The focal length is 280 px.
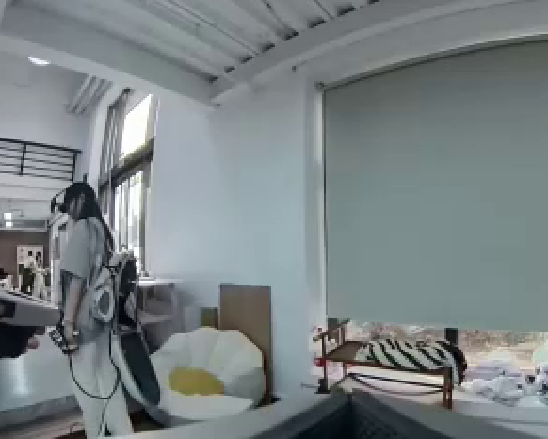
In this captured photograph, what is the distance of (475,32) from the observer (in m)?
1.320

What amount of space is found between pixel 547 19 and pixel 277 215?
86.49 inches

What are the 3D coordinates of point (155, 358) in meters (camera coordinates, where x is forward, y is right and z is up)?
(1.999, -0.923, -0.988)

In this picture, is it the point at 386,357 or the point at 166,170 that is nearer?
the point at 386,357

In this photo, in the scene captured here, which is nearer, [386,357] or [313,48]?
[386,357]

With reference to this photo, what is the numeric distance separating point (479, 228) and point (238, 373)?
1.901 meters

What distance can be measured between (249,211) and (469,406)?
2.046m

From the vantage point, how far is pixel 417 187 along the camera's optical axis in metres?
1.627

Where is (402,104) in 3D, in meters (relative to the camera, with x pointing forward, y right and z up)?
(1.743, 0.813, 0.798)

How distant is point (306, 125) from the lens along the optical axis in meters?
2.062

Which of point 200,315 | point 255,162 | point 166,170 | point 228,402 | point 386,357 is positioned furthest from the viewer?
point 166,170

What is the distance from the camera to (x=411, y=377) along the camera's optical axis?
141.5 centimetres

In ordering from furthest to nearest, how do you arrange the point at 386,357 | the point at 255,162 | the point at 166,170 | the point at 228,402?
the point at 166,170, the point at 255,162, the point at 228,402, the point at 386,357

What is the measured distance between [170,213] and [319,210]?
1875 millimetres

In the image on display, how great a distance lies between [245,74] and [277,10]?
64.3 cm

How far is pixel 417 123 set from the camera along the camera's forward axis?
165.9cm

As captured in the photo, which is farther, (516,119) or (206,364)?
(206,364)

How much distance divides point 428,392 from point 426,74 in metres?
1.998

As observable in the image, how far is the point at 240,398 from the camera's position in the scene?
1.740 m

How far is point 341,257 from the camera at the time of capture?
196.1 cm

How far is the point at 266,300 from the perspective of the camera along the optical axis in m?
2.151

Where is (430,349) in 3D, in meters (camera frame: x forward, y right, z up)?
(1.084, 0.696, -0.598)

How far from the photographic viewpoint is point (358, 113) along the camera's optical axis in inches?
77.46
